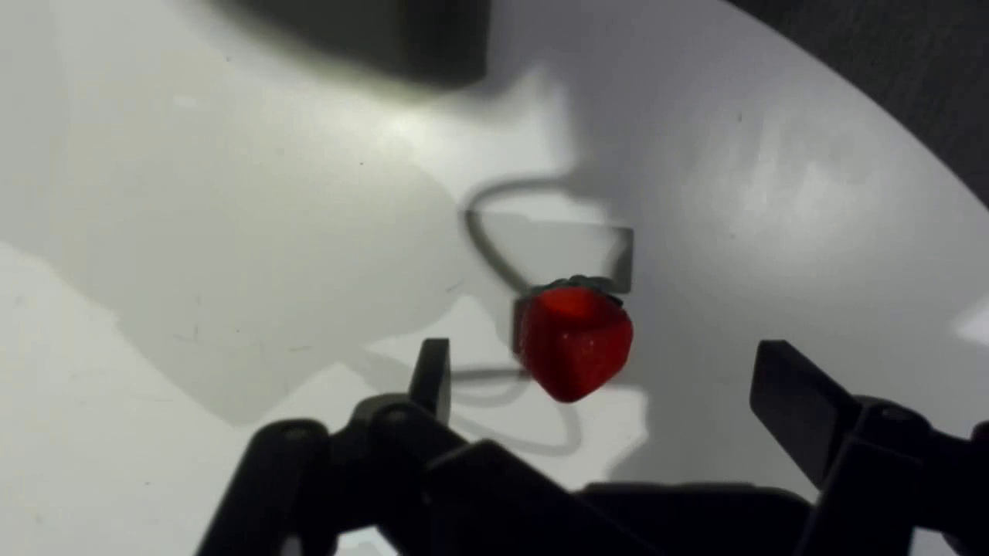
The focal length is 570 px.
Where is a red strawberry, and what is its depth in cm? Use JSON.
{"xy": [575, 327], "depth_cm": 22.5}
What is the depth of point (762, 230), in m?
0.241
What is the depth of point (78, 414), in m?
0.300
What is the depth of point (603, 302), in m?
0.234
